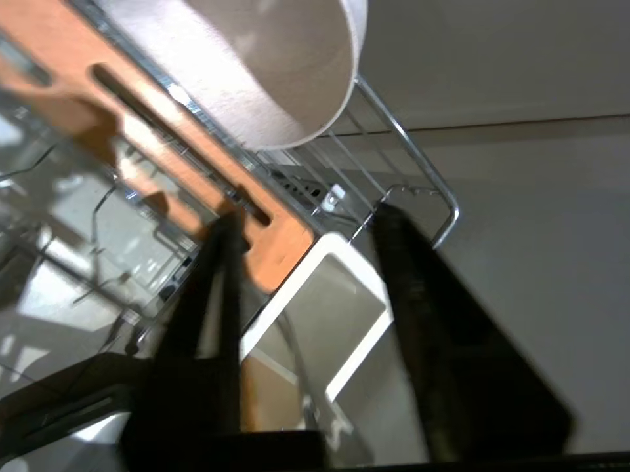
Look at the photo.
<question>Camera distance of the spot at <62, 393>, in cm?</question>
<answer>Estimated at 70.9 cm.</answer>
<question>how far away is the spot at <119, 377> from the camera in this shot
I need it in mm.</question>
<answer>About 743 mm from the camera.</answer>
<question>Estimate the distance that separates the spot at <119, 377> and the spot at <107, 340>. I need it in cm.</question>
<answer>~7.7 cm</answer>
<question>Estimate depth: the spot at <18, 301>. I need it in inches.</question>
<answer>Close to 25.8 in.</answer>
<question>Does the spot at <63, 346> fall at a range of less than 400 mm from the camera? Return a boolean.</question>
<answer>False</answer>
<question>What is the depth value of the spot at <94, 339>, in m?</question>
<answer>Depth: 0.714 m.</answer>
